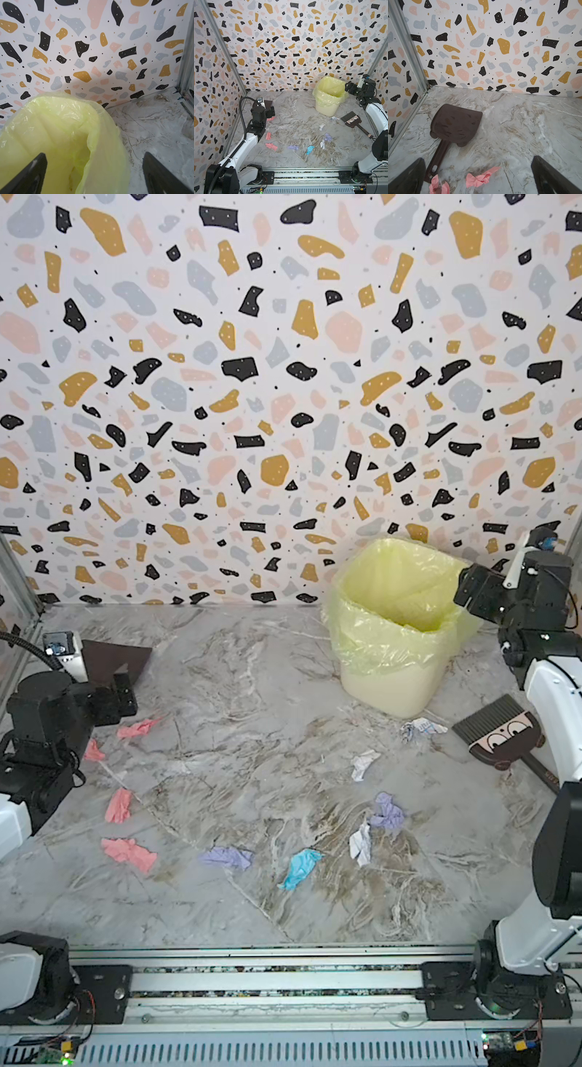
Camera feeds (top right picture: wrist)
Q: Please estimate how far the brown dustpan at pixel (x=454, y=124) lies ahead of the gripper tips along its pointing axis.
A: 24.5 cm from the fingertips.
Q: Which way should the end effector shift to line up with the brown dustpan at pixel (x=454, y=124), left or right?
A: Left, no doubt.
